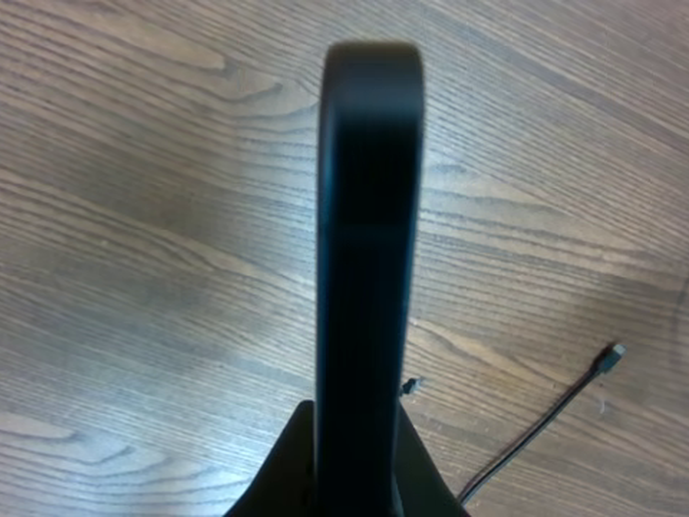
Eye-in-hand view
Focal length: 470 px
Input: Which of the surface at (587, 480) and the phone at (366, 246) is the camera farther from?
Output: The surface at (587, 480).
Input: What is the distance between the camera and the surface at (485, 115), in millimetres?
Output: 349 mm.
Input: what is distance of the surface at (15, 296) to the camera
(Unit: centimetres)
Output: 30.9 cm.
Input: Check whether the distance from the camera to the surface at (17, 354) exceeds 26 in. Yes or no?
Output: No.
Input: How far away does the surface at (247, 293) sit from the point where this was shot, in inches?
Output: 13.3 in.
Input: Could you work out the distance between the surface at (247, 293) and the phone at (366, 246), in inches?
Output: 11.7 in.
